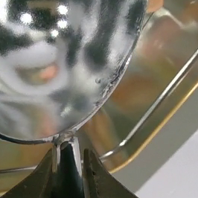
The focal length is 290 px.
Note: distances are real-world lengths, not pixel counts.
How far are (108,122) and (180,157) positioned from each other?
0.22 metres

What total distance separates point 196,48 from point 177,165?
244 millimetres

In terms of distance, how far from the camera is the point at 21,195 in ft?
0.28

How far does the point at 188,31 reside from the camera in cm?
18.1

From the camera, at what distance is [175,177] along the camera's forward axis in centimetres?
39.7

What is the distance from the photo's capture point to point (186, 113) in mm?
309

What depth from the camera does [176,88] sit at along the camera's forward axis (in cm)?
19.1

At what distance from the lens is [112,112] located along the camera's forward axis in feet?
0.67

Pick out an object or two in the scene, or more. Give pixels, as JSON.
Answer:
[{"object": "spoon", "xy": [39, 33]}]

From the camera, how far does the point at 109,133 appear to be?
0.20 meters

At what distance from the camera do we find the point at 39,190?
8.9 cm

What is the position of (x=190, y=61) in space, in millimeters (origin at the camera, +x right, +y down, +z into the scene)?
(57, -23, 188)

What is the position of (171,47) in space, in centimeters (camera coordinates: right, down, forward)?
(4.4, -3.2, 18.5)
